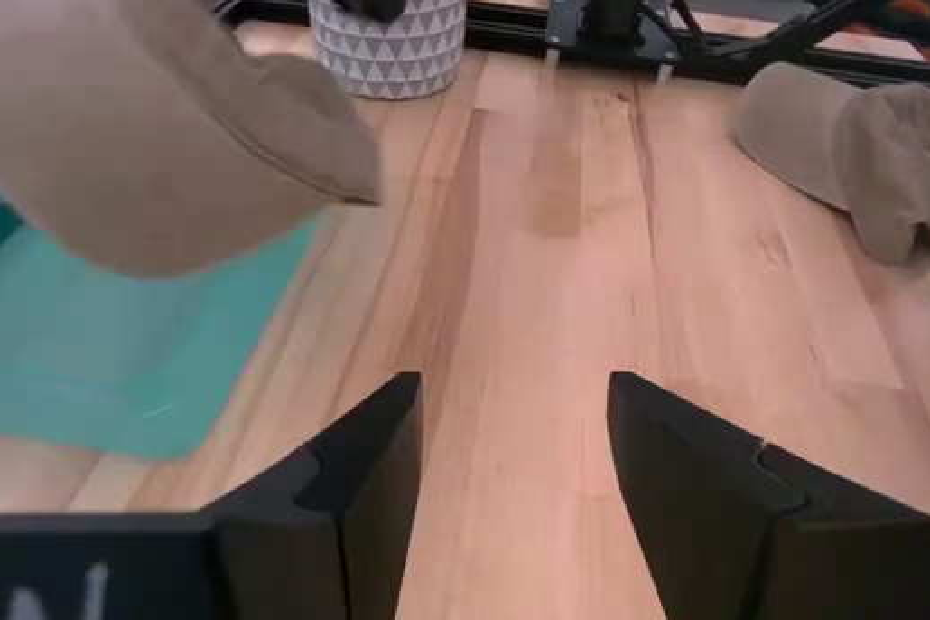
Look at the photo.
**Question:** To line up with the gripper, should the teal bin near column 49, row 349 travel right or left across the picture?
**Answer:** right

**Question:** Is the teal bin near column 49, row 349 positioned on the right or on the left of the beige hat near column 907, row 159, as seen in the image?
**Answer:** left

